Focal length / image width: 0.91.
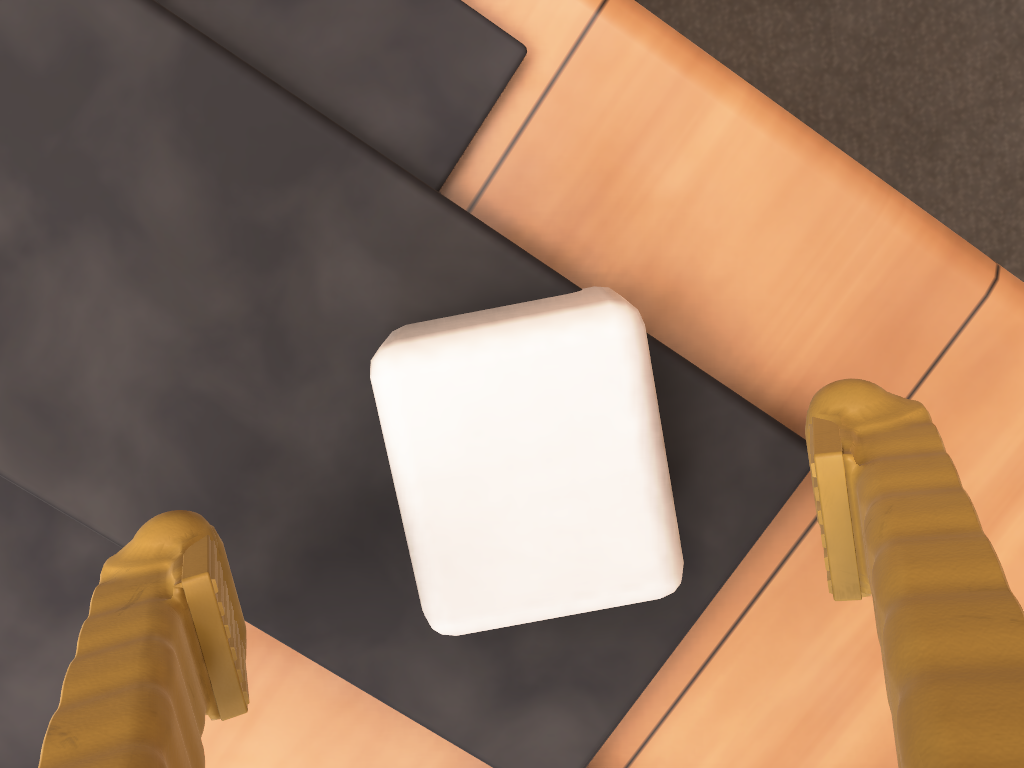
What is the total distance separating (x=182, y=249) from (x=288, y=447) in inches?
2.44

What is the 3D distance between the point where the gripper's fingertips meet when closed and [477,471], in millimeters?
16

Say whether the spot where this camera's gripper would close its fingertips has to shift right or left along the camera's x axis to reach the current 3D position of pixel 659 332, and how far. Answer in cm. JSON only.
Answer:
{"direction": "right", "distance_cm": 4.2}

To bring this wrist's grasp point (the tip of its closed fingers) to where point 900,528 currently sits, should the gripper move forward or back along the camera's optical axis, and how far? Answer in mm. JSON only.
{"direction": "back", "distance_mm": 79}

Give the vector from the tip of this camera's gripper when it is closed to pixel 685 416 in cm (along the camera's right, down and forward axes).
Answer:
(4.7, -2.5, 3.5)

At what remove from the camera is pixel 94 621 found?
0.595ft

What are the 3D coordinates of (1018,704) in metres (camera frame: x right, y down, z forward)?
(0.055, 0.035, 0.101)

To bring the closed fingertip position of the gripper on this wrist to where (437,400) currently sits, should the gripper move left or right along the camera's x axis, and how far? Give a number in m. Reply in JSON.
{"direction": "left", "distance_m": 0.020}

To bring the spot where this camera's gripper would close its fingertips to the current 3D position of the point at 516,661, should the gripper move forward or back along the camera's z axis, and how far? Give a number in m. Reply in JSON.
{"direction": "forward", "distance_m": 0.049}

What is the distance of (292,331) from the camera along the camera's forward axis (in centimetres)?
26.0

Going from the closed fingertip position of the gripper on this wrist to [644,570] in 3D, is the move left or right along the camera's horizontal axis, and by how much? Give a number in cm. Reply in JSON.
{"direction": "right", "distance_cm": 3.2}

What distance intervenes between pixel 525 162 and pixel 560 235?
2.3cm

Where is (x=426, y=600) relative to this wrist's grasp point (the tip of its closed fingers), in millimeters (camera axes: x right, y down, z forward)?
(-24, 22, 9)

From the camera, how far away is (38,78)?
24.6 centimetres

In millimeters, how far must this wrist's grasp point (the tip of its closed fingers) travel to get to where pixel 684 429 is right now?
63

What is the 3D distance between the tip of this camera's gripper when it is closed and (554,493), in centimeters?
1.1

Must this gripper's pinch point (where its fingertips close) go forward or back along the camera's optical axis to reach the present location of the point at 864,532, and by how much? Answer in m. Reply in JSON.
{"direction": "back", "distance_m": 0.069}

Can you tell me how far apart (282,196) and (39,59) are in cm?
7.1

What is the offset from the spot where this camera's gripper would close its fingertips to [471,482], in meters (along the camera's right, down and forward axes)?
(-0.012, -0.010, 0.001)

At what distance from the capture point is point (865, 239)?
271 mm
